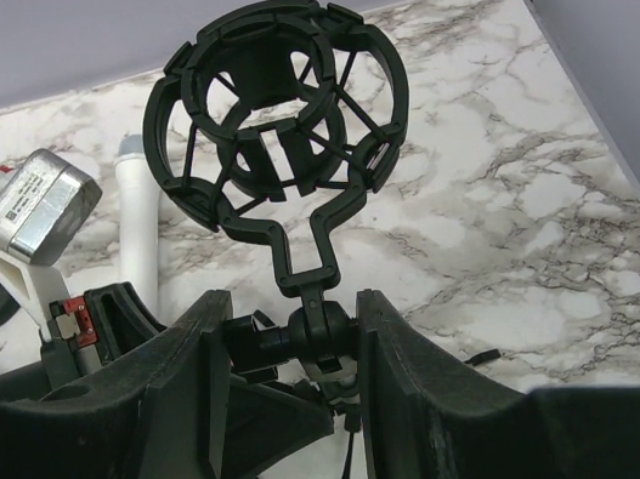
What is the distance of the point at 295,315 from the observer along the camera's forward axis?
0.134m

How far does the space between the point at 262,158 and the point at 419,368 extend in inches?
3.71

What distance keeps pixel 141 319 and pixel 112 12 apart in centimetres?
42.7

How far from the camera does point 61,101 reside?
55.1 centimetres

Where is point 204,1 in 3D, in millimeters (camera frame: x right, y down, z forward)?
(-123, -254, 505)

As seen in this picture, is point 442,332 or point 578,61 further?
point 578,61

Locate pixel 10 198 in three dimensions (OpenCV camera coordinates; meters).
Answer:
(-0.120, -0.016, 0.182)

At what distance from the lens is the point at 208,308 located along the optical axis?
0.406 feet

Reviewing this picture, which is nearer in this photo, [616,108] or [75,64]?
[616,108]

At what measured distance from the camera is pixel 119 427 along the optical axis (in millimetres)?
64

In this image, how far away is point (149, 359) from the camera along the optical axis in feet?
0.296

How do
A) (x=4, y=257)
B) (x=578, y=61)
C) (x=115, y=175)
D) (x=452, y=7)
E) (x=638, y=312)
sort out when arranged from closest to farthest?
1. (x=4, y=257)
2. (x=638, y=312)
3. (x=115, y=175)
4. (x=578, y=61)
5. (x=452, y=7)

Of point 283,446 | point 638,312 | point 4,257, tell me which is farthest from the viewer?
point 638,312

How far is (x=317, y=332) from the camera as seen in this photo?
12.8 centimetres

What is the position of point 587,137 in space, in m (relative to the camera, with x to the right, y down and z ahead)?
(0.251, -0.096, 0.447)

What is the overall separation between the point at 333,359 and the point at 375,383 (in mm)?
19

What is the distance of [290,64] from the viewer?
174 mm

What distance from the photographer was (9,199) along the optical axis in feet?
0.597

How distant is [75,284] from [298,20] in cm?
38.7

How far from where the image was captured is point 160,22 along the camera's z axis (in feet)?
1.686

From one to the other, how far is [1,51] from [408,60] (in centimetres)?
43.5

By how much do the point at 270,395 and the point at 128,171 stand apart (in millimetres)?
305

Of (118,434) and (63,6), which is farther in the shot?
(63,6)
